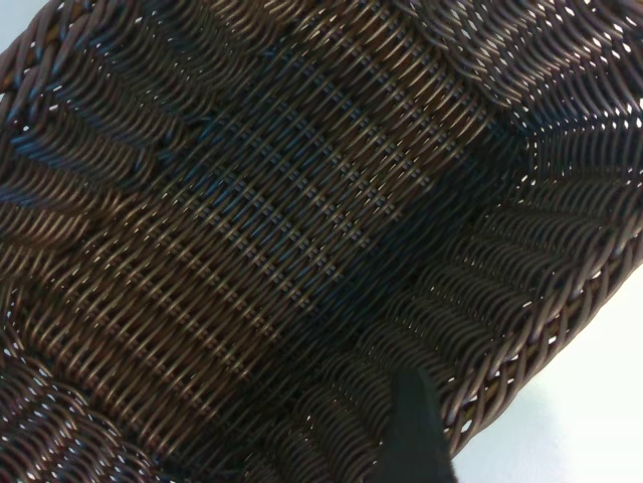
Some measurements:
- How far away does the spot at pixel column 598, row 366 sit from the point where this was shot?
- It's about 231 millimetres away.
